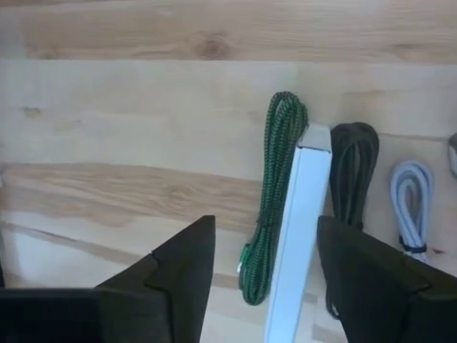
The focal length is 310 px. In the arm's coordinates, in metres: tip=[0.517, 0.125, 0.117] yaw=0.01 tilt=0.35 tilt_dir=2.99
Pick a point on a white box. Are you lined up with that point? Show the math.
White box: at (299, 239)
Going straight down, the gripper lands at: (291, 188)
Gap right in the image ≈ 0.005 m
Gap up in the image ≈ -0.026 m
Image right, in the arm's axes = (cos(yaw), sin(yaw)) = (cos(0.01), sin(0.01)) = (1.000, 0.010)
Image up, in the arm's axes = (-sin(yaw), cos(yaw)) = (-0.010, 1.000)
Move = gap right · image right + gap up · image up = 0.005 · (1.000, 0.010) + (-0.026) · (-0.010, 1.000) = (0.005, -0.026) m
New position = tip + move = (0.517, 0.125) + (0.005, -0.026) = (0.522, 0.099) m
Distance to move = √(0.005² + (-0.026)²) = 0.026 m
Lined up (within 0.02 m)? 0.026 ≥ 0.02, so no
